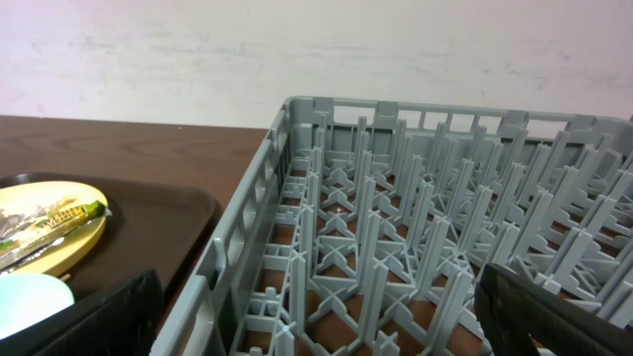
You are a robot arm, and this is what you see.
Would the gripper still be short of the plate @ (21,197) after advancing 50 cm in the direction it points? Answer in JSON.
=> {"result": false}
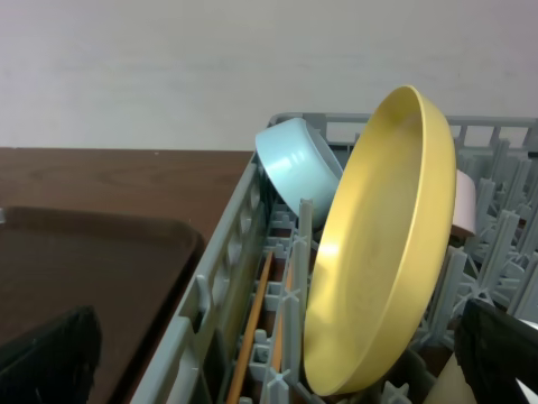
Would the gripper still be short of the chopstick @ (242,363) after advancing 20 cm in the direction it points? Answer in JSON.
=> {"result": false}
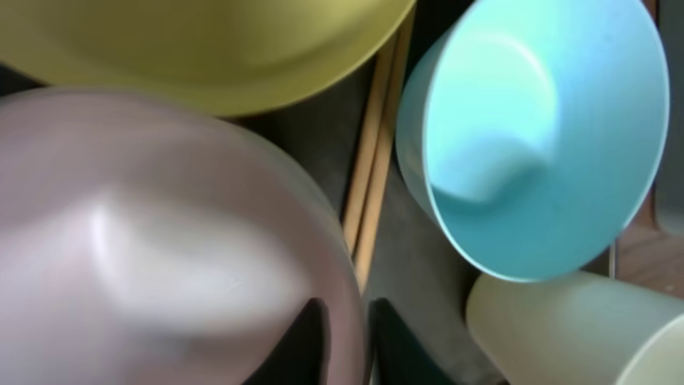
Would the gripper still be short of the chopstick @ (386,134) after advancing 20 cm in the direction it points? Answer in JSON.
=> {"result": false}
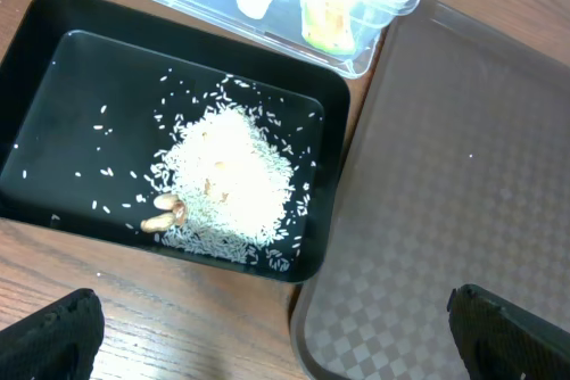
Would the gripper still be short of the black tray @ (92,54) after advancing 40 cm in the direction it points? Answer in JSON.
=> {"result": false}
